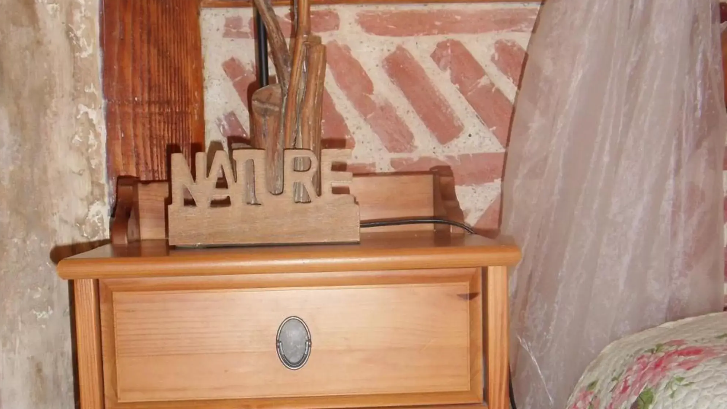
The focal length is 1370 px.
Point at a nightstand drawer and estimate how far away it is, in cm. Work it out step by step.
Pixel: (316, 338)
Endpoints: (103, 347), (480, 334)
Apparent size = sqrt((480 - 103)**2 + (347 - 334)**2) = 377 px
Physical size ~ 36.3 cm
Distance from the camera = focal length * physical size / apparent size = 1370 * 36.3 / 377 = 131.9 cm
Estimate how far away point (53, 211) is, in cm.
150.7
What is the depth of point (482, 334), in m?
1.328
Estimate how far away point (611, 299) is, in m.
1.512
